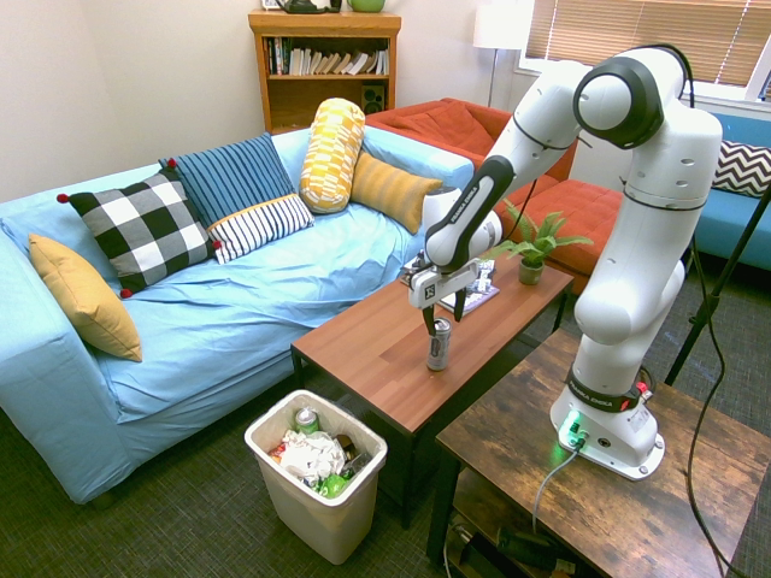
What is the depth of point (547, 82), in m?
0.72
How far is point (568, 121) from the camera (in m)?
0.73
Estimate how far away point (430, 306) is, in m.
1.10
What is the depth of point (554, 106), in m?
0.72
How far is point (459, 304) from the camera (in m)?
1.17
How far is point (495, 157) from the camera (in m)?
0.80
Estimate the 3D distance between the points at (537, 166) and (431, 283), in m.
0.37
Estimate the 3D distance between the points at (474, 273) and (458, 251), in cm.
27.3
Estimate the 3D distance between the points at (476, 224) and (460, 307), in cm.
35.9
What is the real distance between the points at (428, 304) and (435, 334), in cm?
10.0
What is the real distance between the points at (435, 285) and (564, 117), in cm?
46.4
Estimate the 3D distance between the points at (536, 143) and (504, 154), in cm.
5.5
